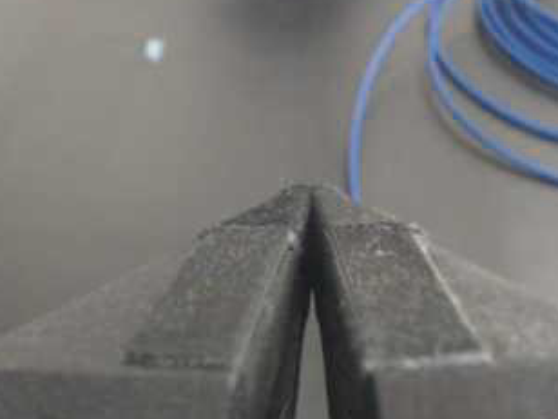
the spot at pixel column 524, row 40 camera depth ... 56.6 cm.
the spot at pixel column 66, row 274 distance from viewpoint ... 44.6 cm.
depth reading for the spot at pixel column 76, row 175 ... 49.5 cm.
